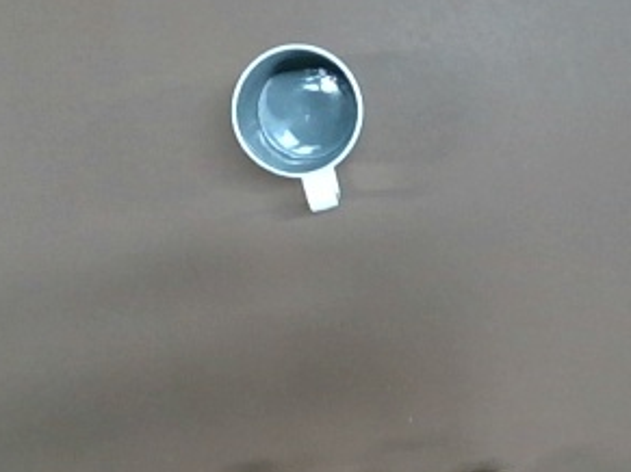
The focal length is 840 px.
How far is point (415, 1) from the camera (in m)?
0.600
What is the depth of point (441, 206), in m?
0.619
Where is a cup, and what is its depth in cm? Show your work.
Location: (298, 100)
Edges: (232, 104), (355, 141)
Size in the image = √((355 − 232)² + (141 − 104)²) = 128 px
True size ≈ 8.9 cm
Depth = focal length × true size ÷ size in the image = 840 × 8.9 ÷ 128 = 58.4 cm
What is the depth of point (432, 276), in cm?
62.5
